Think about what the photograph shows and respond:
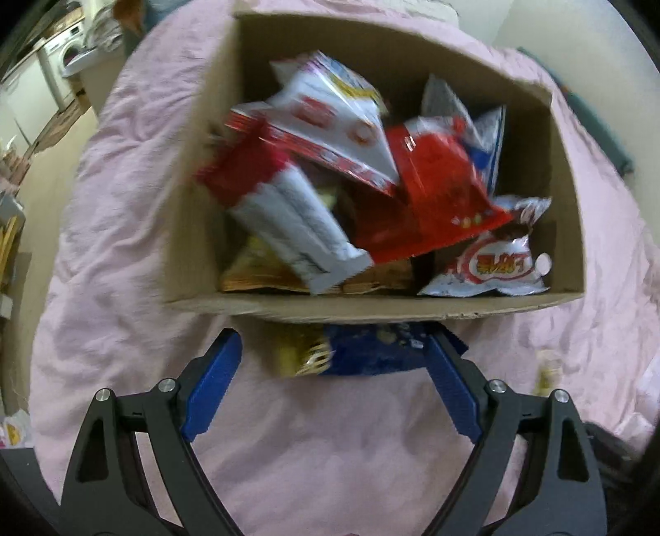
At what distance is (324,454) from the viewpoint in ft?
0.442

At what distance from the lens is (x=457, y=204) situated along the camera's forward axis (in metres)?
0.130

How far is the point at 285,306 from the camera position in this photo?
0.377 ft

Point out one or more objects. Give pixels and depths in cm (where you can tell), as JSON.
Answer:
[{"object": "pink bedspread", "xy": [322, 445], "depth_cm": 13.8}, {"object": "blue snack bag", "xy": [371, 351], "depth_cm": 12.8}, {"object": "washing machine", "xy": [68, 45]}, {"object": "cardboard box", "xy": [371, 307]}]

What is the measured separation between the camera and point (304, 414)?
0.145 metres

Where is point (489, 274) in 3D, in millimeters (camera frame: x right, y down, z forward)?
(109, 7, 151)

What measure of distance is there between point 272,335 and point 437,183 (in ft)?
0.460

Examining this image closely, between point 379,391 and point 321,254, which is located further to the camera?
point 379,391

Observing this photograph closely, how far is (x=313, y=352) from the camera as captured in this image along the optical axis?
0.120 metres

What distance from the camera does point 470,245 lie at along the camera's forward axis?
0.148m

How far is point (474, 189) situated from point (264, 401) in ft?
0.601

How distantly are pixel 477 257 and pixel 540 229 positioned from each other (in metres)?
0.107

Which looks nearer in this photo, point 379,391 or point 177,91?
point 379,391

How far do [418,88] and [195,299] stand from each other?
0.745 ft

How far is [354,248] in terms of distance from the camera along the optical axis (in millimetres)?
141

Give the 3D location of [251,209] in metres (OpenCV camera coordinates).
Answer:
(-0.035, -0.025, 0.106)

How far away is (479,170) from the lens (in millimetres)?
171

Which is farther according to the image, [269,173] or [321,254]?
[321,254]
